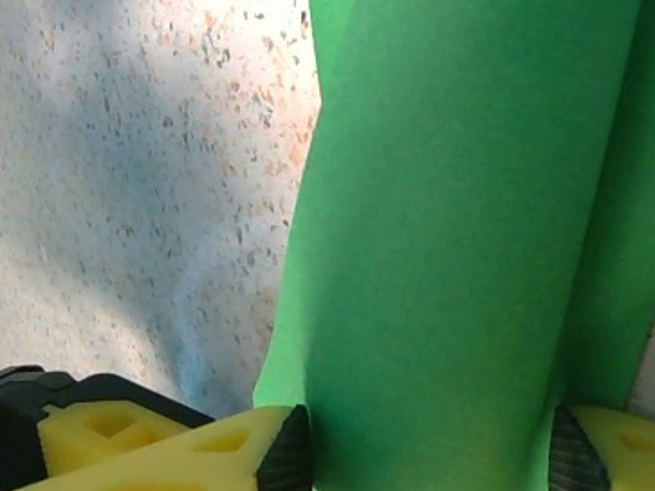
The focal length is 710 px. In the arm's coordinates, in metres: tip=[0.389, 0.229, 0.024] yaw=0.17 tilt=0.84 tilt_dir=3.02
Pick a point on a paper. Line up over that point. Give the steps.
Paper: pixel (491, 100)
Going straight down, the gripper lands at: (431, 441)
Error right in the image ≈ 0.015 m
Error up in the image ≈ 0.047 m
Image right, in the arm's axes = (cos(yaw), sin(yaw)) = (cos(0.17), sin(0.17)) = (0.986, 0.169)
Image up, in the arm's axes = (-sin(yaw), cos(yaw)) = (-0.169, 0.986)
Move = error right × image right + error up × image up = 0.015 × (0.986, 0.169) + 0.047 × (-0.169, 0.986) = (0.007, 0.049) m
New position = tip + move = (0.389, 0.229) + (0.007, 0.049) = (0.396, 0.278) m
Length of the move = √(0.007² + 0.049²) = 0.049 m
Already lined up (within 0.02 m)? 0.049 ≥ 0.02, so no
